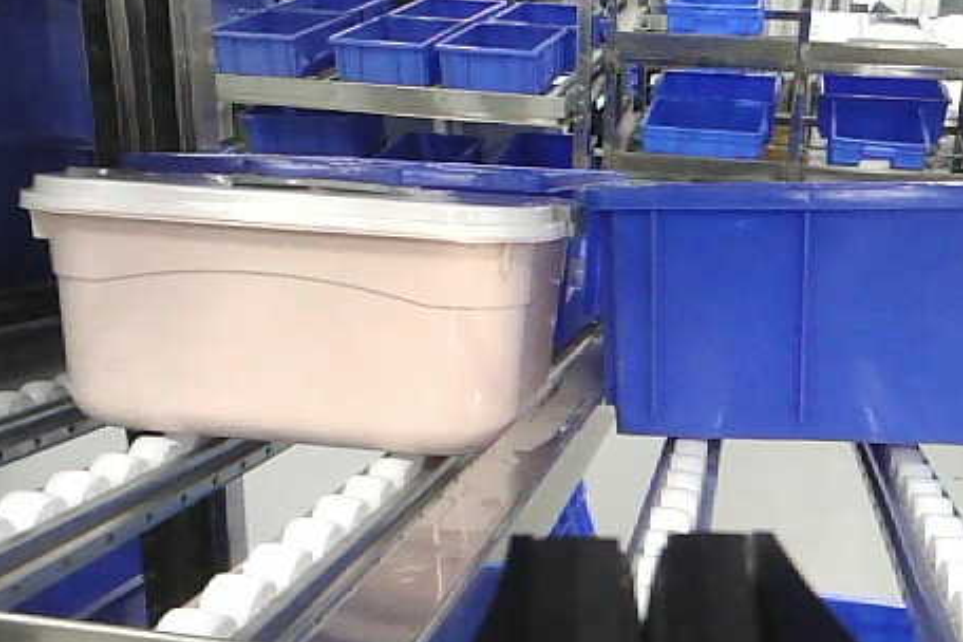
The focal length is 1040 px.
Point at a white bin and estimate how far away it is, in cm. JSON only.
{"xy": [298, 315], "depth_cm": 59.8}
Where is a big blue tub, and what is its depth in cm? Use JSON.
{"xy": [940, 315], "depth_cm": 67.1}
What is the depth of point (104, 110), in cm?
92.1
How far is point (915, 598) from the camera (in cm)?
50.8
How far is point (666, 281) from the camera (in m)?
0.687
